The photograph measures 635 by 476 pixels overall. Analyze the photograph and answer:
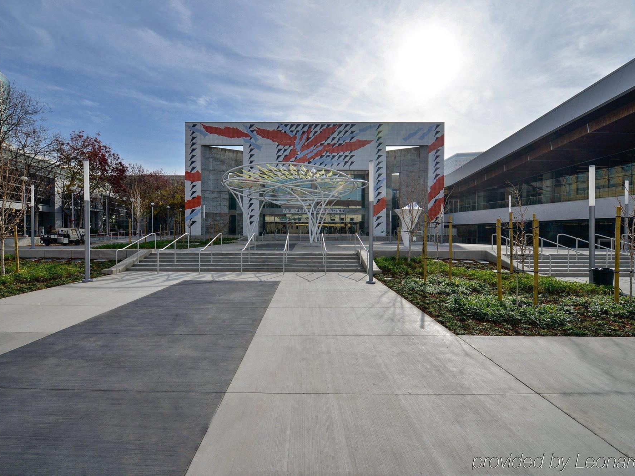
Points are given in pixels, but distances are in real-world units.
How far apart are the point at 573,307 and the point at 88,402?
30.9ft

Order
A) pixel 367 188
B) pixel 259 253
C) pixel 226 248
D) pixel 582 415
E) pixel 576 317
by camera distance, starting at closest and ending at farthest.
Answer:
pixel 582 415 < pixel 576 317 < pixel 259 253 < pixel 226 248 < pixel 367 188

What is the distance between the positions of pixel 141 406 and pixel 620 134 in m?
30.1

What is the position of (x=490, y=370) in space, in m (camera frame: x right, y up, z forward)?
(2.29, -1.76, 4.40)

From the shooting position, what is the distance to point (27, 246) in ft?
81.2

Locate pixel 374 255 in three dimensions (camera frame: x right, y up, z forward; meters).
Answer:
(3.13, -0.97, 18.20)

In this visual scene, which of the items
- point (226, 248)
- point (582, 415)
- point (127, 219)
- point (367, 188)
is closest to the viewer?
point (582, 415)

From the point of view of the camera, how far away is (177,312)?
23.6ft

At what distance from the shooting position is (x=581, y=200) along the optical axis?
25.7 m

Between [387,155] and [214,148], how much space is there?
25279 millimetres

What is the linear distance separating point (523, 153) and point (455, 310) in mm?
28876

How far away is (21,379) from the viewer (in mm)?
3837

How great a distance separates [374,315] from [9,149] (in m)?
37.6

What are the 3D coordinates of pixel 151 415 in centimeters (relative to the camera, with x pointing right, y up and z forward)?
(-165, -175, 316)

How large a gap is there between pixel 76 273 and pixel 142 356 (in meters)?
10.7

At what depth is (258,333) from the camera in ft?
19.2

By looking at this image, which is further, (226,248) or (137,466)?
(226,248)

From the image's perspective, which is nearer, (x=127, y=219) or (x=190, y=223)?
(x=190, y=223)

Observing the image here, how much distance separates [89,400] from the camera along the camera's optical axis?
339 centimetres

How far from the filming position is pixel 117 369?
419 centimetres

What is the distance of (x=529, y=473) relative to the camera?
2552 millimetres

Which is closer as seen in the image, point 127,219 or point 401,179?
point 401,179

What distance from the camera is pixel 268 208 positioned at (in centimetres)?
4686
